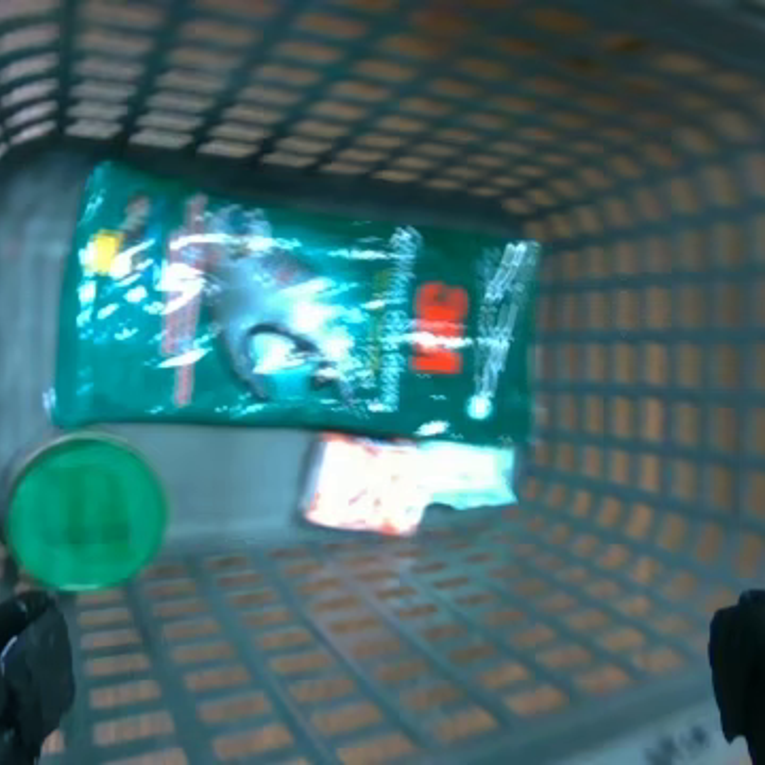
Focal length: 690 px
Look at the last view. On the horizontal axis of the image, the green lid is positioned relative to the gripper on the left.
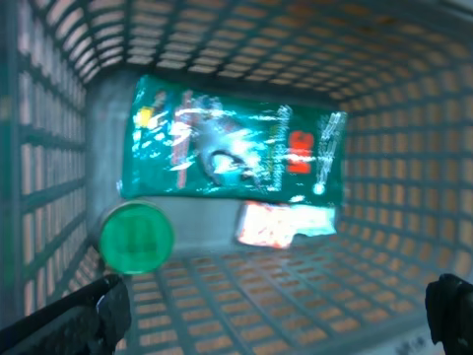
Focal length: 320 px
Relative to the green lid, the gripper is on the right.
